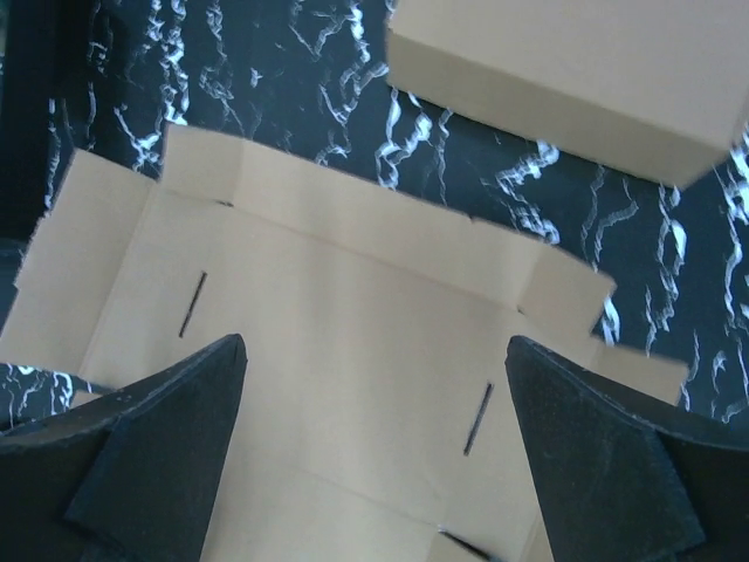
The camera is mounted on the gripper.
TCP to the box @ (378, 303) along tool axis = 6 inches.
